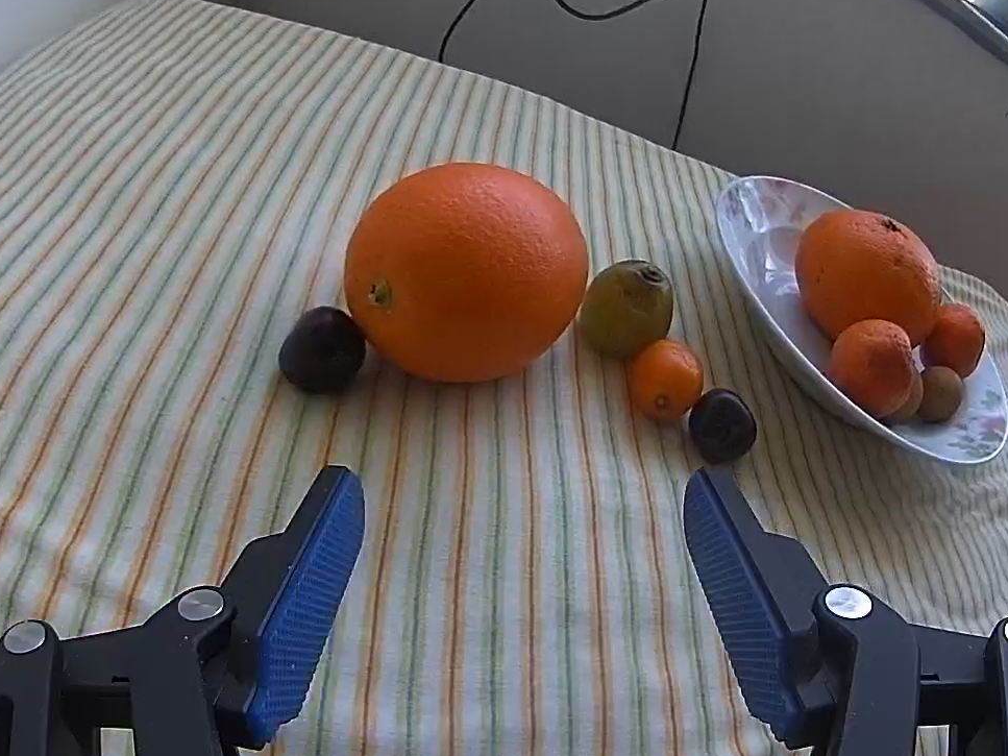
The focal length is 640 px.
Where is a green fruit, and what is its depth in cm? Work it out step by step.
Pixel: (627, 312)
Edge pixels: (605, 355), (651, 264)
Apparent span = sqrt((651 - 605)^2 + (355 - 264)^2) = 102 px
Real span ≈ 3.5 cm
Depth = focal length * real span / apparent span = 640 * 3.5 / 102 = 22.0 cm
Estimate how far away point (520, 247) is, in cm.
16.9
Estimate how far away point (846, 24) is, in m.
0.477
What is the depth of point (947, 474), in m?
0.246
